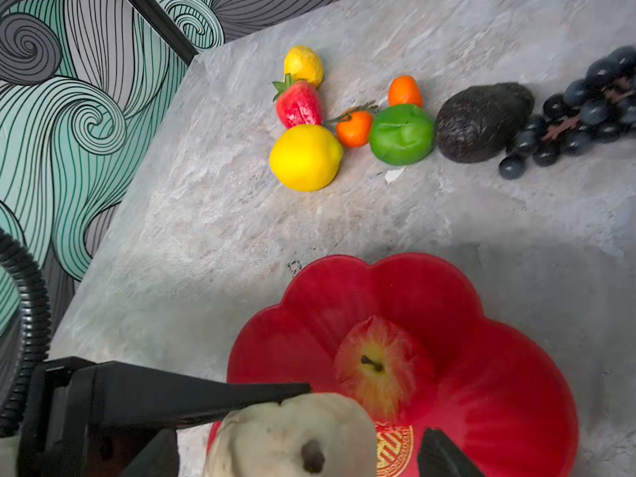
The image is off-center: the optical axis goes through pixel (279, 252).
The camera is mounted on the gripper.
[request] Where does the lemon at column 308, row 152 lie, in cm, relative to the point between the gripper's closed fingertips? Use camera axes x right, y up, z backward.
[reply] 1.3, 15.1, -26.8
